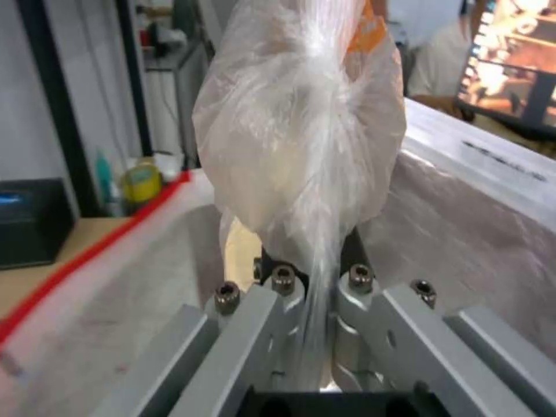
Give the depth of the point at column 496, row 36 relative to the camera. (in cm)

Its depth is about 97.1 cm.

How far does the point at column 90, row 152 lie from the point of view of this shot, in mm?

It's about 1002 mm away.

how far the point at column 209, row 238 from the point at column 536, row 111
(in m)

Around 1.166 m.

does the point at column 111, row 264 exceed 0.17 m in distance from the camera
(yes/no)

Yes

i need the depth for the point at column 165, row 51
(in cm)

About 175.1 cm.

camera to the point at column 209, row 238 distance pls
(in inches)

10.9 in from the camera.

